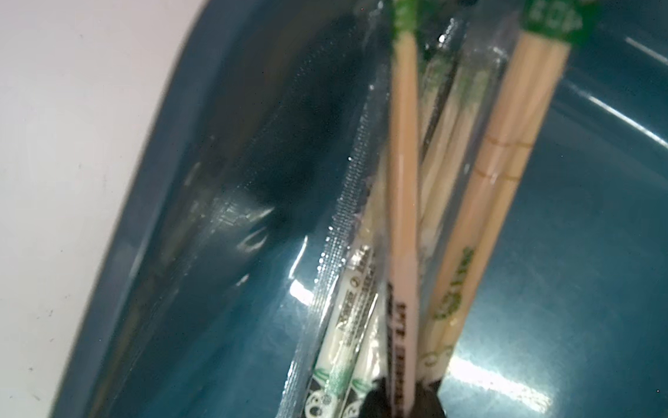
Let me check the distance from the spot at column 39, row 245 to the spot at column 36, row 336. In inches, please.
Going straight from the spot at column 39, row 245 to the spot at column 36, row 336 covers 1.3 inches.
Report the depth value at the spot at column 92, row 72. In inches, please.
Along the camera's viewing axis, the spot at column 92, row 72 is 4.9 inches out.
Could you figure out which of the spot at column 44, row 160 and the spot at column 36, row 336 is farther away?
Depth comparison of the spot at column 44, row 160 and the spot at column 36, row 336: the farther is the spot at column 36, row 336.
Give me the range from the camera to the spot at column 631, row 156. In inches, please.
Looking through the camera, the spot at column 631, row 156 is about 3.8 inches away.
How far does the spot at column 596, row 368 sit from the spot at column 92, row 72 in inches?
The vector from the spot at column 92, row 72 to the spot at column 596, row 368 has a length of 6.9 inches.
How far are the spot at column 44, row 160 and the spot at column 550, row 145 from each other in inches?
Straight-line distance, the spot at column 44, row 160 to the spot at column 550, row 145: 6.0 inches.
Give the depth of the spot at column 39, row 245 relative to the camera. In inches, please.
The spot at column 39, row 245 sits 5.8 inches from the camera.
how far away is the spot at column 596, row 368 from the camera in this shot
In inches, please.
The distance from the camera to the spot at column 596, row 368 is 4.6 inches.
